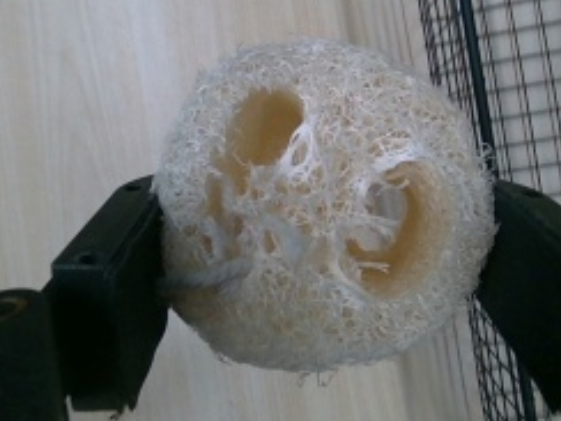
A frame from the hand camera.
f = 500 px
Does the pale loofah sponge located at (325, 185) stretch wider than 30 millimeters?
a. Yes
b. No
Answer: a.
